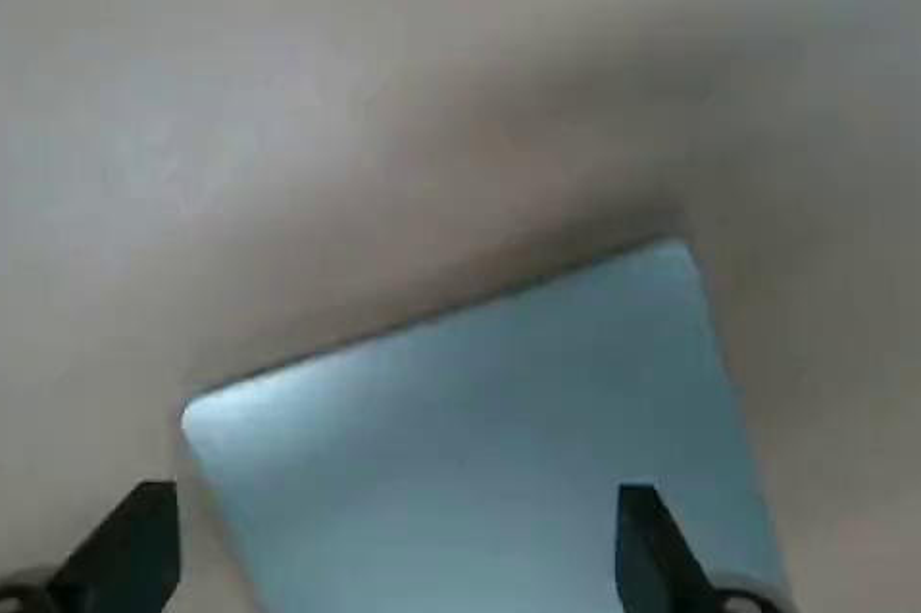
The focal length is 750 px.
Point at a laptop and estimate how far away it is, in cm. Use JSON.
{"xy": [414, 483], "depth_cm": 30.7}
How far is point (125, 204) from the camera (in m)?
0.29
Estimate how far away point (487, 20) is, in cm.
28.1
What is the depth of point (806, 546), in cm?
32.3
